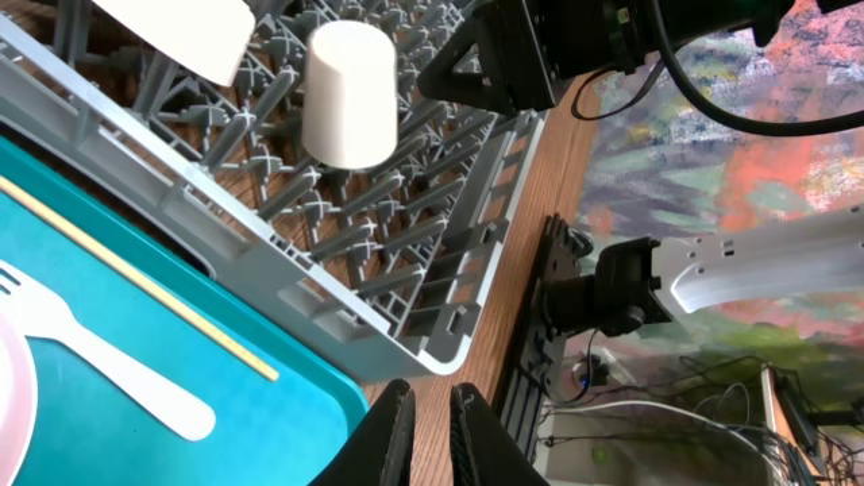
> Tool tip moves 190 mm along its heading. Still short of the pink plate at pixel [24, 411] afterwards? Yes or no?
No
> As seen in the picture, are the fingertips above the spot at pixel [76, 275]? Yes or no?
No
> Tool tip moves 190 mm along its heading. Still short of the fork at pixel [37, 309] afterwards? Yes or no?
No
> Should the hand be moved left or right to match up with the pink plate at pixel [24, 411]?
Left
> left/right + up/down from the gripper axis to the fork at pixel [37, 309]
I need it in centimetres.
Left: 22.1 cm, down: 6.7 cm
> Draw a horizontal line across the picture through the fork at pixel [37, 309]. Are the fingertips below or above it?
Below
